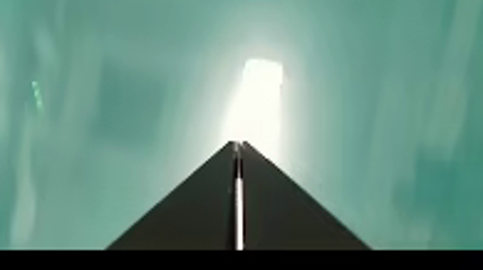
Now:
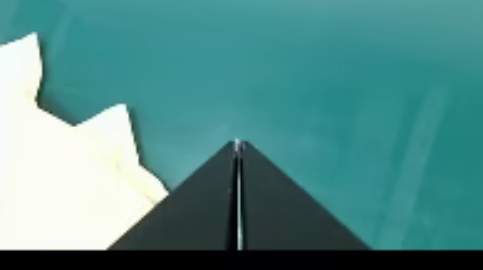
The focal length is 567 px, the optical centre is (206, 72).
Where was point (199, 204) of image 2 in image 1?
on the gripper
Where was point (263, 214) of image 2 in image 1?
on the gripper
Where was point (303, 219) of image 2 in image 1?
on the gripper
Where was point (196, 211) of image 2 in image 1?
on the gripper
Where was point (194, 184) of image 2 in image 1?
on the gripper
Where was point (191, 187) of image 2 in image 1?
on the gripper
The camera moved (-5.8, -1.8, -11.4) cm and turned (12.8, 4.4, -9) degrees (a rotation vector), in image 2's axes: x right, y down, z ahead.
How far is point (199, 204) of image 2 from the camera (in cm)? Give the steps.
Match in image 1: it moves with the camera, so can't triangulate
Depth: about 12.2 cm
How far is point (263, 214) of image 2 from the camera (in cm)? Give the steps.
Match in image 1: it moves with the camera, so can't triangulate
Depth: about 12.2 cm
